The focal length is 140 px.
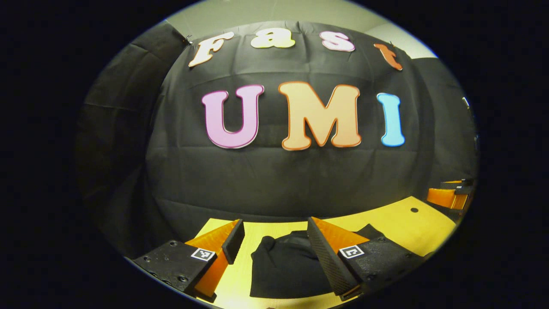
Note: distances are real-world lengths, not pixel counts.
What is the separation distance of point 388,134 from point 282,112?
513 mm

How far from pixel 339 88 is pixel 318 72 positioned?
0.12m

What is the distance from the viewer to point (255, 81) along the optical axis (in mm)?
504

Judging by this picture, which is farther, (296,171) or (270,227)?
(296,171)

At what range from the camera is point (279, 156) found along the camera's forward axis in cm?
54.7

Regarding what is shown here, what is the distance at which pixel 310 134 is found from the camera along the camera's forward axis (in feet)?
1.70

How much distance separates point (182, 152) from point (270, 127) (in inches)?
18.20

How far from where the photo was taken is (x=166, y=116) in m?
0.56

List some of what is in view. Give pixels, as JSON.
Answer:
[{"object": "yellow table", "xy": [411, 225]}, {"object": "garment", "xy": [287, 268]}]

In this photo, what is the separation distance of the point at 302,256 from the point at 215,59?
103.4cm

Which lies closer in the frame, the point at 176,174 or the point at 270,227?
the point at 270,227

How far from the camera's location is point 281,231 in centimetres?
43.3

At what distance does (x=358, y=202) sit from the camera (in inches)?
20.79

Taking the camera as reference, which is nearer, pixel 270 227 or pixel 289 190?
pixel 270 227

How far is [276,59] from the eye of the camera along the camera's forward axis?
0.48 meters

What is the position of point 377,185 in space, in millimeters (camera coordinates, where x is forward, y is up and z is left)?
(491, -154, -483)

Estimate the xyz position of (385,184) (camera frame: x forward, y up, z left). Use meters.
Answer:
(0.484, -0.157, -0.541)

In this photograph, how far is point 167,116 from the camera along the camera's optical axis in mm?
563
